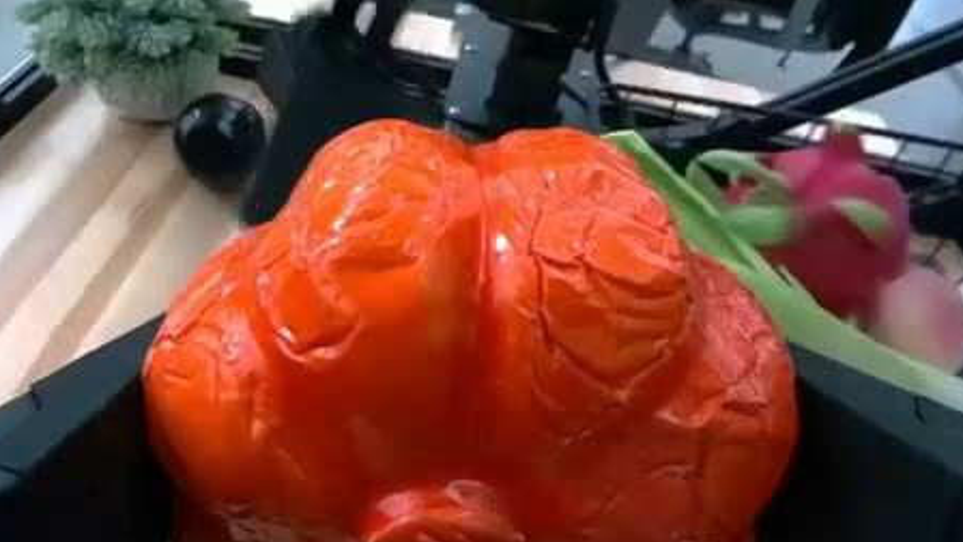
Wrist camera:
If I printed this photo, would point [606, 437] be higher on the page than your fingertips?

no

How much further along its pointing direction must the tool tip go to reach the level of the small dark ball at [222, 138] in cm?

approximately 34.5 cm

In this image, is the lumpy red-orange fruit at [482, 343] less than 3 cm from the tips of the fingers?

no

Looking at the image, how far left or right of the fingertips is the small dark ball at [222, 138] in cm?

12.5 cm to the left

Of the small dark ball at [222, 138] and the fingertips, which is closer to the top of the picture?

the small dark ball at [222, 138]

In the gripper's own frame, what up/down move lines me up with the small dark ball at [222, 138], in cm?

5.0 cm down

